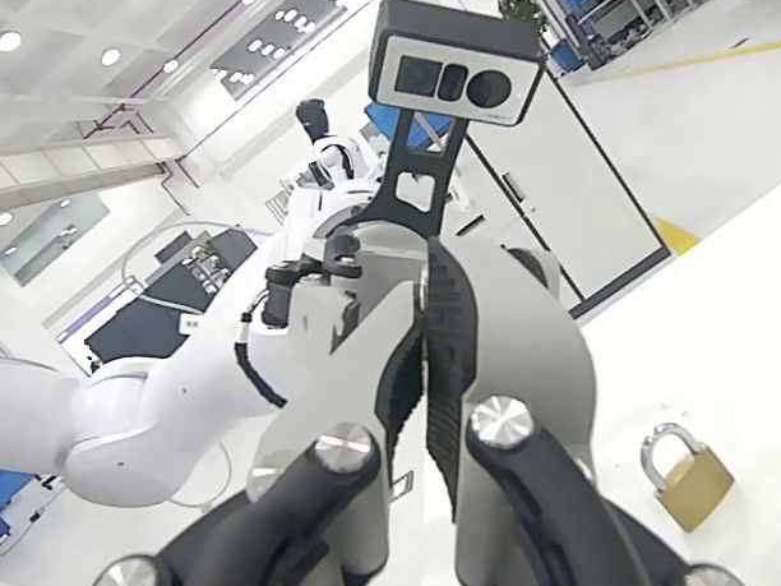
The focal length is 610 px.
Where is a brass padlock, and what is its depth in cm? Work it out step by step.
Pixel: (685, 475)
Edges: (656, 496), (706, 446)
Size in pixels = sqrt((706 - 656)^2 + (496 - 446)^2) = 71 px
True size ≈ 4.3 cm
Distance from the camera = focal length * true size / size in pixels = 610 * 4.3 / 71 = 36.9 cm
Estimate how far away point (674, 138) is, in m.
3.567
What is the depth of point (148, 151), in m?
6.729
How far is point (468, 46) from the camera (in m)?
0.232
